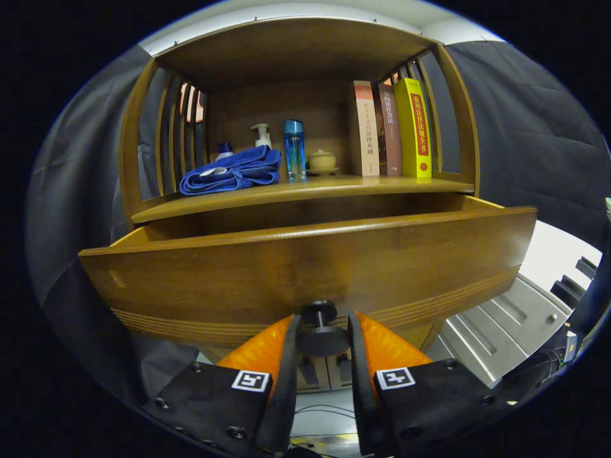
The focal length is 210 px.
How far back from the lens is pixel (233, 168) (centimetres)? Roughly 35.5 cm from the viewpoint.
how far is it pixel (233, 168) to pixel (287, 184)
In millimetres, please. About 116 mm apart.
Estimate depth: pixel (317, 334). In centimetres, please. The camera is 11.3 cm from pixel (317, 334).
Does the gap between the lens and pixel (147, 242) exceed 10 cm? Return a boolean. True
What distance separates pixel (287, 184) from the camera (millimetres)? 333 mm.
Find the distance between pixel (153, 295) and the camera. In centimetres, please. Estimated at 14.9 cm.
